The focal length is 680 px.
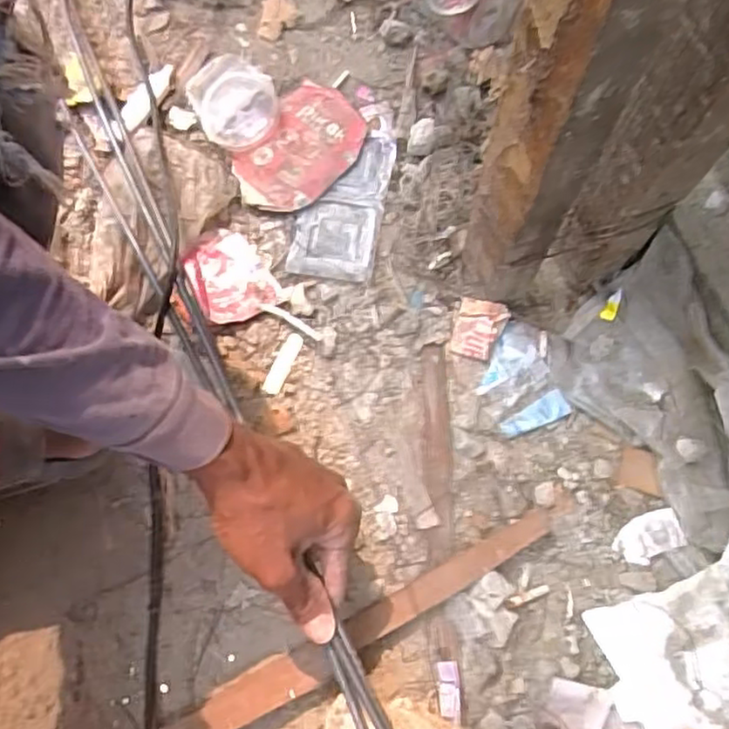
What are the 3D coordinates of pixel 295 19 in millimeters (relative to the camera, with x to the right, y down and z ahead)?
(-72, -357, 696)

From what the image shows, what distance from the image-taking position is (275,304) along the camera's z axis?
2.029ft

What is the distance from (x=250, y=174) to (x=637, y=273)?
36.7 cm

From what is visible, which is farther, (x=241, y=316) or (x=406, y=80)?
(x=406, y=80)

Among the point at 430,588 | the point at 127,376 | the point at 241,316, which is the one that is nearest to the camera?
the point at 127,376

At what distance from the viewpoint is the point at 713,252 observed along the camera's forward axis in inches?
21.17

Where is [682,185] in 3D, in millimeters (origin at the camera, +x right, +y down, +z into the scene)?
(223, -126, 470)

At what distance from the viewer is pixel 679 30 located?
380mm

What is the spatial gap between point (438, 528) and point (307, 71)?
0.47m

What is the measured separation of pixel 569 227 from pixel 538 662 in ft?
1.18

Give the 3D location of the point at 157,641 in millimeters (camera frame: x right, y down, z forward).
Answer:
(-163, 218, 548)

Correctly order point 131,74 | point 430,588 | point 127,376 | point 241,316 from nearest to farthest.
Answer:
1. point 127,376
2. point 430,588
3. point 241,316
4. point 131,74

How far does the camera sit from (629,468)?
0.60 m

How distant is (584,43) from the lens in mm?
300

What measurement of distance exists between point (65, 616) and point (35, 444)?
0.437 ft

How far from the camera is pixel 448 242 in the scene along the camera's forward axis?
0.63 metres

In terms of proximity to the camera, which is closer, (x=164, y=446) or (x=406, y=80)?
(x=164, y=446)

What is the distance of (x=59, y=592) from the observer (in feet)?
1.76

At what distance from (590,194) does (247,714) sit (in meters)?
0.48

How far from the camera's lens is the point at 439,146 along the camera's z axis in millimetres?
667

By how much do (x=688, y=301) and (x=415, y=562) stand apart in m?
0.31

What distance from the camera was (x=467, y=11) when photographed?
0.68 meters

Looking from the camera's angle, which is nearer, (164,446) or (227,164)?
(164,446)
